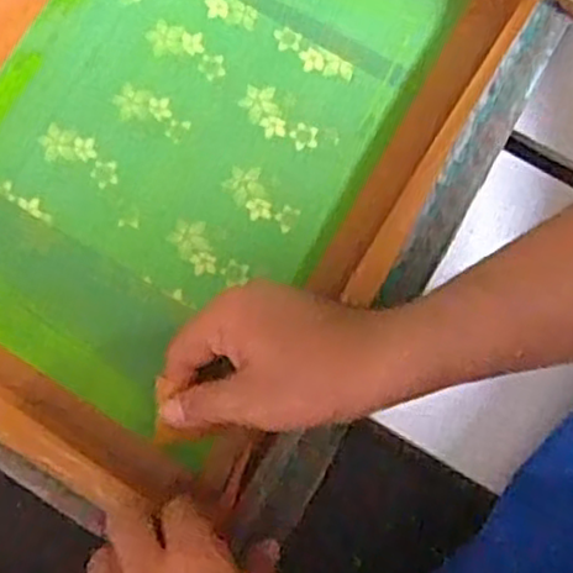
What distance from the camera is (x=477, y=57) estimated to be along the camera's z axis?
1.757 feet

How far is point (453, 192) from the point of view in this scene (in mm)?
511

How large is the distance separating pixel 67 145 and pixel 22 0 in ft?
0.353

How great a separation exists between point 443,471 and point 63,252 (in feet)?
0.891

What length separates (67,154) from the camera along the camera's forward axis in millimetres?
519

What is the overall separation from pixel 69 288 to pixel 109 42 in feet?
0.543

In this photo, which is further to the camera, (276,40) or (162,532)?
(276,40)

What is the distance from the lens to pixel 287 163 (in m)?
0.534

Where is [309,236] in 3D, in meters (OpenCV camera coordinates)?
(0.014, -0.033, 0.531)

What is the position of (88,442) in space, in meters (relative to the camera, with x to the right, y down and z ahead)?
(-0.118, 0.091, 0.494)

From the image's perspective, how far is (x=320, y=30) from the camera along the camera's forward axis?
543 mm

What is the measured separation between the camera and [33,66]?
52.0cm

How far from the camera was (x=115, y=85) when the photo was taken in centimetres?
52.5

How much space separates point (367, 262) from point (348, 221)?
3.3 cm

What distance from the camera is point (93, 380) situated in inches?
20.19

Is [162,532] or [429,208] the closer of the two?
[162,532]

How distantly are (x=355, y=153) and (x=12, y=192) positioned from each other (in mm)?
223

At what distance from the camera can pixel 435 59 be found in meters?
0.535

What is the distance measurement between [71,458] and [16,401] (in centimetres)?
4.8

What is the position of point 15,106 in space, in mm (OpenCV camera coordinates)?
(-178, -117, 516)
